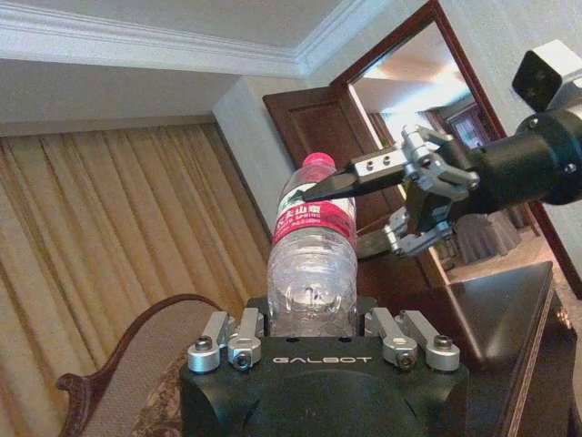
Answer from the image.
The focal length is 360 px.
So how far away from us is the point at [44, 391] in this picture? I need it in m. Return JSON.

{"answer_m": 1.773}

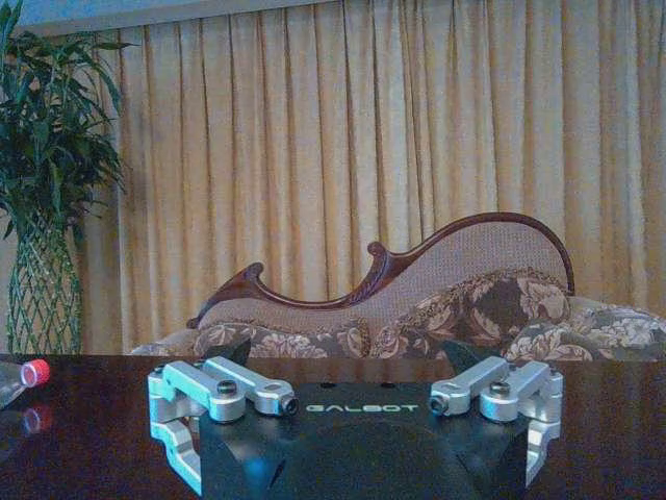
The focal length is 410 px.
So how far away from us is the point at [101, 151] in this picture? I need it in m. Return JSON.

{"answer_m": 1.994}

